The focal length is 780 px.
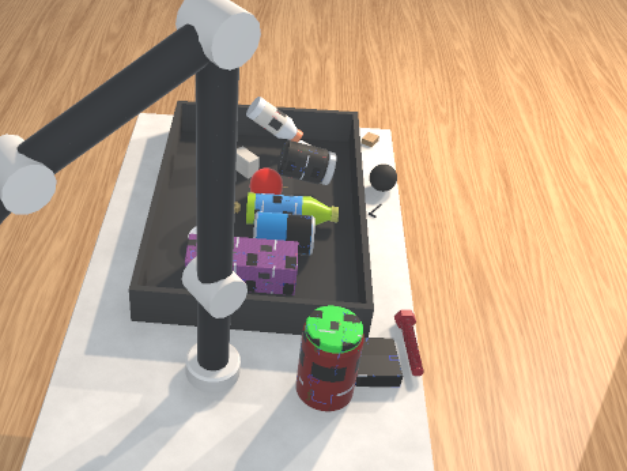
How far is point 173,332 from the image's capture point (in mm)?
1299

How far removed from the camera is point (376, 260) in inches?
58.54

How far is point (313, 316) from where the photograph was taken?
1156mm

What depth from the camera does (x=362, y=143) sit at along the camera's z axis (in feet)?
5.839

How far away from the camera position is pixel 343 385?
3.853 ft

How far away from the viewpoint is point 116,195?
1.561m

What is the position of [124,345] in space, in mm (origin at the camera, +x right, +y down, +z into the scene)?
(-310, 181, 1267)

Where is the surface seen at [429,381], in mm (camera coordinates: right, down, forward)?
(320, 410, 2266)

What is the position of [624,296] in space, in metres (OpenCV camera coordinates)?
(0.972, 0.189, 2.620)

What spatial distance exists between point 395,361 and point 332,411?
0.133m

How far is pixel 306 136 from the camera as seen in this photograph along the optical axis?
176.7 centimetres

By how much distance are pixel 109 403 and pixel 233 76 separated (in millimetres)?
573

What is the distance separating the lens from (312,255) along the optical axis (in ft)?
4.843

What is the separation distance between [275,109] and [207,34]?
2.734ft

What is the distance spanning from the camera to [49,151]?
2.745 ft
